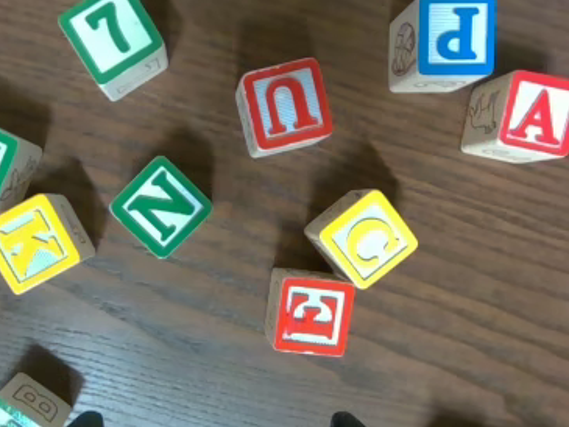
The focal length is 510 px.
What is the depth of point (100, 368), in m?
0.232
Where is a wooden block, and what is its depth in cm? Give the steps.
Pixel: (281, 100)
Edges: (274, 67), (293, 149)
Size in the image = √((293 - 274)² + (149 - 67)²) = 84 px
Actual size ≈ 3.1 cm
Depth = focal length × actual size / size in the image = 510 × 3.1 / 84 = 18.8 cm
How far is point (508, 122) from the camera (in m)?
0.194
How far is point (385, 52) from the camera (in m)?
0.219
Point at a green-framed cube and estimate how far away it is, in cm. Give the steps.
Pixel: (161, 208)
Edges: (133, 179), (189, 235)
Size in the image = √((189 - 133)² + (235 - 179)²) = 79 px
Actual size ≈ 3.0 cm
Depth = focal length × actual size / size in the image = 510 × 3.0 / 79 = 19.4 cm
